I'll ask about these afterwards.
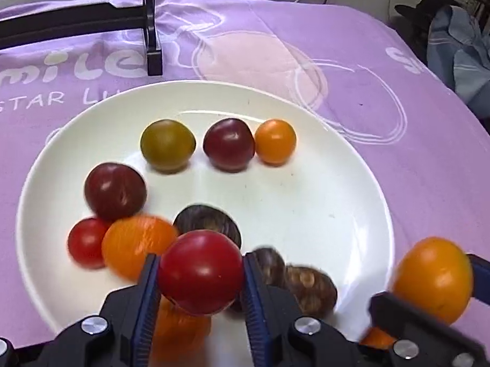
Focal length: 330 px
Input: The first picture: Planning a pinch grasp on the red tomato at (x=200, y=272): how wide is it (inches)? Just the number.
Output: 1.1
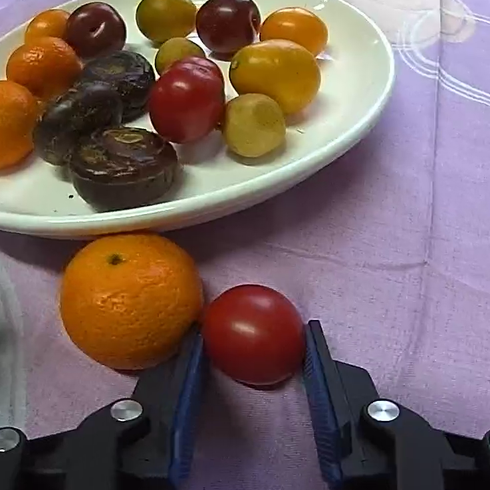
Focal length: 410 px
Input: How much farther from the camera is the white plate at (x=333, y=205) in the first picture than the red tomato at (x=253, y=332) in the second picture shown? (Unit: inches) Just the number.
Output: 5.4
